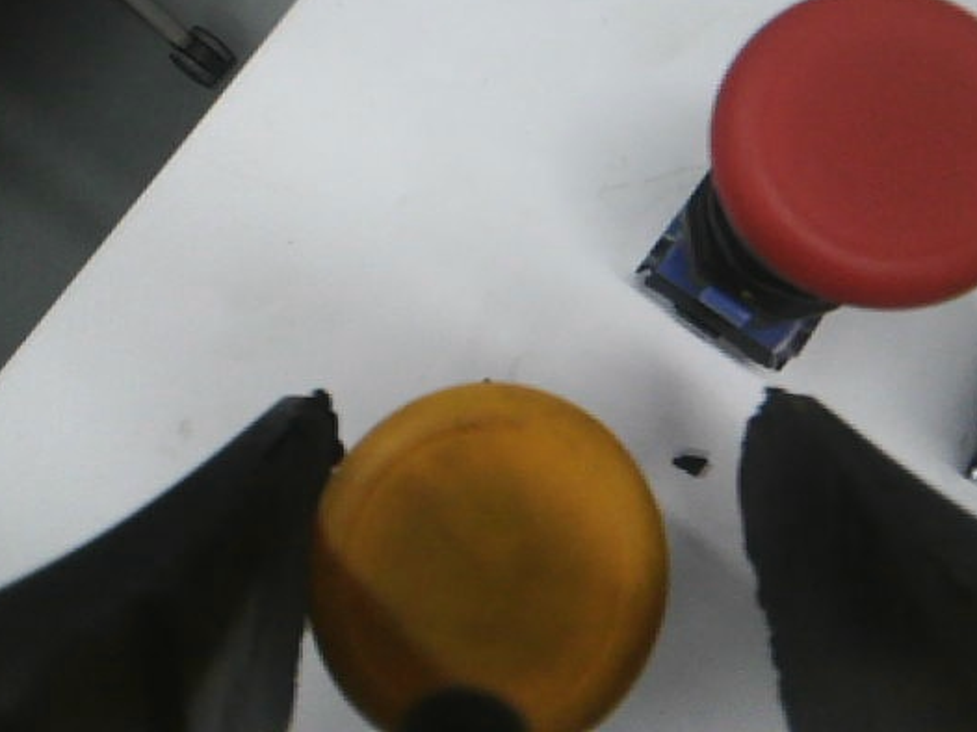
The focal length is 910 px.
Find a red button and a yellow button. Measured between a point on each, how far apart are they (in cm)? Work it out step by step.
Red button: pixel (885, 142), depth ~ 10.3 cm
Yellow button: pixel (493, 554), depth ~ 9.4 cm
Difference across the image ~ 6.2 cm
Depth difference = 10.3 - 9.4 = 0.9 cm
Straight-line distance = sqrt(difference across the image**2 + depth difference**2) = sqrt(6.2**2 + 0.9**2) = 6.3 cm
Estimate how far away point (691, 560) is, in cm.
16.6
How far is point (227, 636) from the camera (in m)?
0.083
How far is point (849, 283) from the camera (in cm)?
10.1
